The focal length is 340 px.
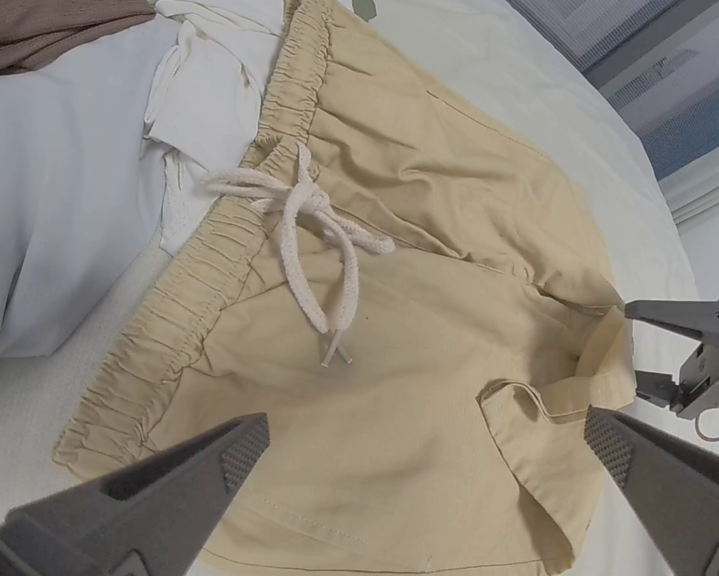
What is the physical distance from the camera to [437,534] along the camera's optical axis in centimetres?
17.1

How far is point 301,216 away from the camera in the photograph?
177mm

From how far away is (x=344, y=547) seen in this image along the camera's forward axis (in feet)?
0.490

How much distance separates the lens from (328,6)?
193 millimetres

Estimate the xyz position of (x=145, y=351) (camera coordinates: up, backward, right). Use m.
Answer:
(-0.027, -0.130, -0.089)

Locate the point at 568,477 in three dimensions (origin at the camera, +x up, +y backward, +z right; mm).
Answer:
(-146, -202, 147)

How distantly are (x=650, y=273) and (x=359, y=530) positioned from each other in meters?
0.616

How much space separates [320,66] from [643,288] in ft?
1.817

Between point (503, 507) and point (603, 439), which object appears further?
point (503, 507)

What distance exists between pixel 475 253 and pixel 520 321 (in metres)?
0.065

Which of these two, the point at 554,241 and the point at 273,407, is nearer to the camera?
the point at 273,407

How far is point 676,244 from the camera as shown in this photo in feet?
2.194

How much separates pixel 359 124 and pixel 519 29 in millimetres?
717

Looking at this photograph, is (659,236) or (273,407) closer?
(273,407)

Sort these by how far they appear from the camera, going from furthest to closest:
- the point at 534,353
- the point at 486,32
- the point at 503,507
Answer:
1. the point at 486,32
2. the point at 534,353
3. the point at 503,507

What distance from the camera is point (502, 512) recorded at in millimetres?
191

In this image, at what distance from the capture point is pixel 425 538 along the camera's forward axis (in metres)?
0.168

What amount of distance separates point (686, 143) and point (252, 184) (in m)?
1.609

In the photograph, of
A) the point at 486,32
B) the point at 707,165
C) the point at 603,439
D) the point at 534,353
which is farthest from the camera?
the point at 707,165

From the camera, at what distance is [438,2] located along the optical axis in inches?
15.73

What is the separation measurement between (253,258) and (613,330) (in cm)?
27.6

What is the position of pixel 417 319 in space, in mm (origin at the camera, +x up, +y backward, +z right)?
(-20, -207, 35)

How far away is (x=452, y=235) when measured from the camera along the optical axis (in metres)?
0.218
